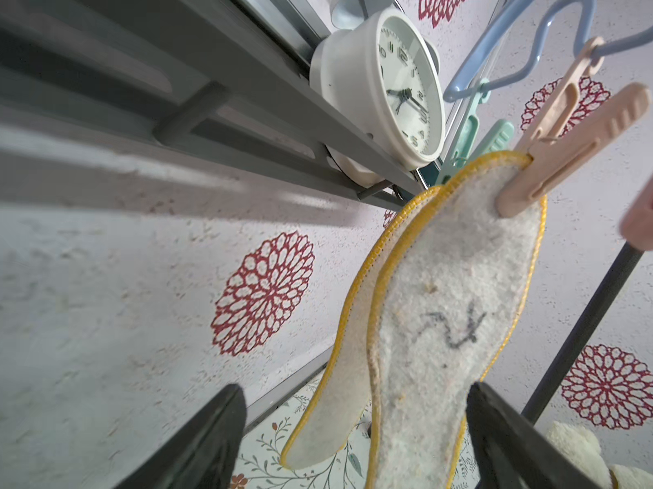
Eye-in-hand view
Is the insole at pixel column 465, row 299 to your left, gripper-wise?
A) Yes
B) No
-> B
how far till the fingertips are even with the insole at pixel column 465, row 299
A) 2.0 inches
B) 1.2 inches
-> B
